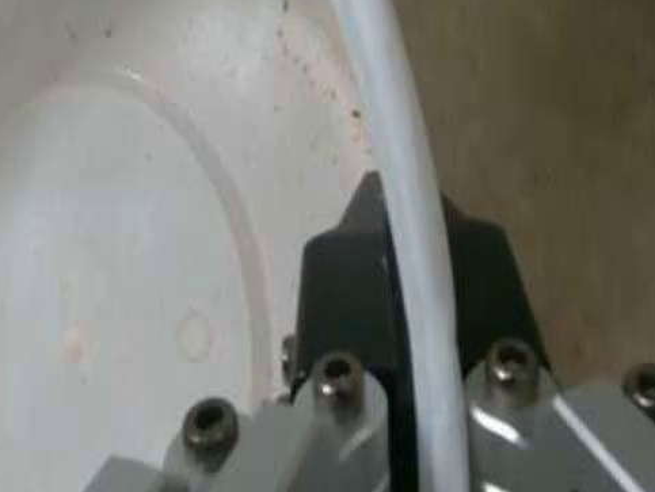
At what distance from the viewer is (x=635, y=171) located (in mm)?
835

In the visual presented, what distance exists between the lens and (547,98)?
2.933 feet

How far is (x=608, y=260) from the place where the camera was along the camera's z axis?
86.1 centimetres

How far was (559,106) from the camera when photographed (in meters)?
0.89

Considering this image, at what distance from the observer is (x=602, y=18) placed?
847mm

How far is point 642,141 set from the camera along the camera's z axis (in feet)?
2.72

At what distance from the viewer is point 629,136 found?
83.7 cm

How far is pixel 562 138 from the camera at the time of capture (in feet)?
2.91
